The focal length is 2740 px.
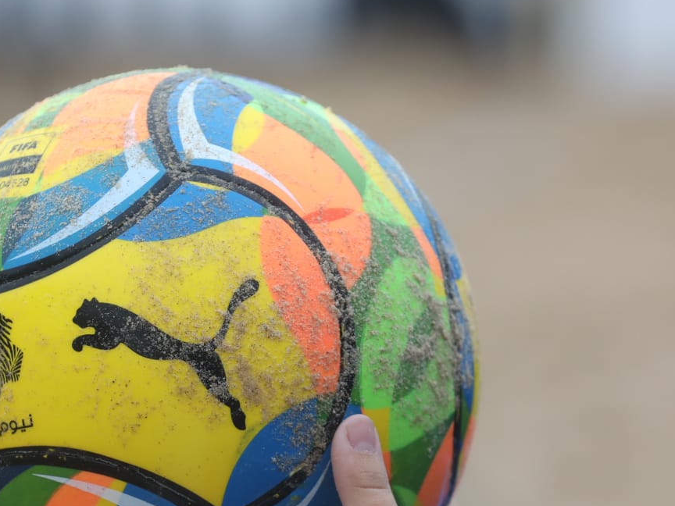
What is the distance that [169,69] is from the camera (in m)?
3.15

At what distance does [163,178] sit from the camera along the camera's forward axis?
2.74 meters

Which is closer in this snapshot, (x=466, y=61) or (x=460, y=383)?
(x=460, y=383)

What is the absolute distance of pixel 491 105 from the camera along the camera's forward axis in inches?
842

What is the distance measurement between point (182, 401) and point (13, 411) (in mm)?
179

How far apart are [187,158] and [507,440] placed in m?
9.61

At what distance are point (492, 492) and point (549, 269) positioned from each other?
4.34 metres

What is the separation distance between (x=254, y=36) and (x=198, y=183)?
18.8 meters

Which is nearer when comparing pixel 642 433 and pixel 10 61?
pixel 642 433

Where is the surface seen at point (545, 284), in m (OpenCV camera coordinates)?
(1.15, 0.18, 15.18)

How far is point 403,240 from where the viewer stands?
2905mm

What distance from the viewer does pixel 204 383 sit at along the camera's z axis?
8.53 ft

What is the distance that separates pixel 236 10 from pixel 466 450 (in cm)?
1836

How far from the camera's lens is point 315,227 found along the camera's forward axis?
2.76 metres

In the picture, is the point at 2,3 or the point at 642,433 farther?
the point at 2,3

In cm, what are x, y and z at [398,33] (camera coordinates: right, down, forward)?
(50, -179, 2253)

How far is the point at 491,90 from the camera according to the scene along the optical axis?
22.0 m

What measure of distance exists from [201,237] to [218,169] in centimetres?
13

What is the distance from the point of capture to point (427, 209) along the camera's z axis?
10.2 ft

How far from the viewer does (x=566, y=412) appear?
12.8 m

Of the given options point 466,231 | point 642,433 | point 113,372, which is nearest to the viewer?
point 113,372

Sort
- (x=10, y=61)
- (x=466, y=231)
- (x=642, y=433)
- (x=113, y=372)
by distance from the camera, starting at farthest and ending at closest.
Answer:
(x=10, y=61) > (x=466, y=231) > (x=642, y=433) > (x=113, y=372)

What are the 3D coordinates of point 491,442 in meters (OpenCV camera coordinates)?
(0.69, 0.85, 12.31)
